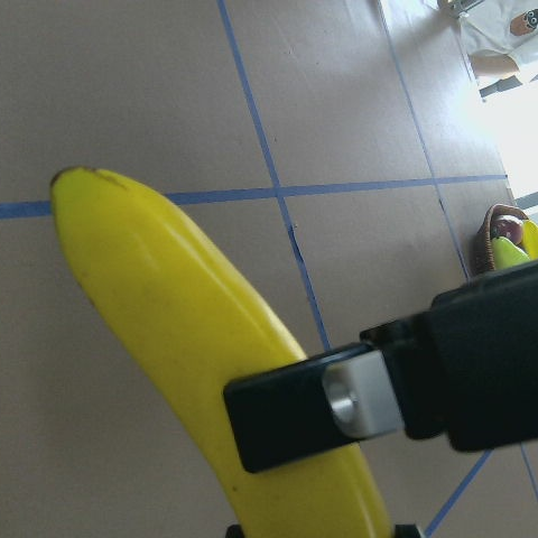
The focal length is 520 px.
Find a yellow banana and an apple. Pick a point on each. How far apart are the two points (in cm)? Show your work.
Yellow banana: pixel (184, 313), depth ≈ 14.5 cm
Apple: pixel (506, 224), depth ≈ 87.4 cm
Difference in the image plane ≈ 40.5 cm
Depth difference = 87.4 - 14.5 = 72.9 cm
Total distance = √(difference in the image plane² + depth difference²) = √(40.5² + 72.9²) = 83.4 cm
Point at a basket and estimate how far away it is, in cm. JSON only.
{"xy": [483, 258], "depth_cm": 87.5}
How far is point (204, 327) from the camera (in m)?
0.144
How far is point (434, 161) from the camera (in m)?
0.858
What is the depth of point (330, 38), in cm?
69.7
